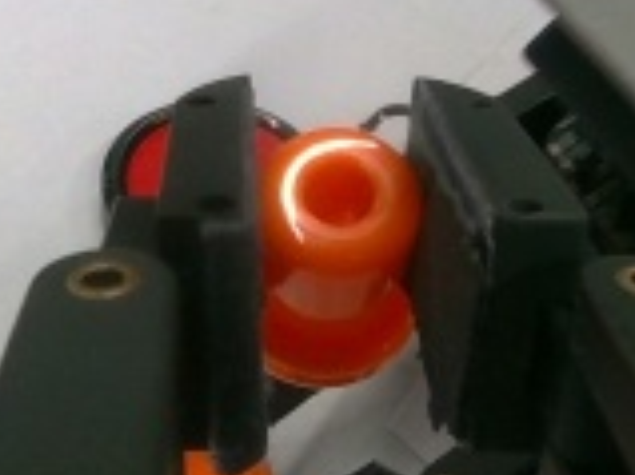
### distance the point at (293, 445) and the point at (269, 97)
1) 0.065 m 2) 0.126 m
2

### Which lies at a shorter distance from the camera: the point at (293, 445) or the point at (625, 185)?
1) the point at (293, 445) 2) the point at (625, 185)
2

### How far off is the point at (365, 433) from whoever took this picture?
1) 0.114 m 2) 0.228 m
2

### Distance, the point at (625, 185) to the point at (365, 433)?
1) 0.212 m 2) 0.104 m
2

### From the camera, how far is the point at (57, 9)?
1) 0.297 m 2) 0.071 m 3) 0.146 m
1

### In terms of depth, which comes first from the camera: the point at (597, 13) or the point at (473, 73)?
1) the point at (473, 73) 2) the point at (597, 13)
2

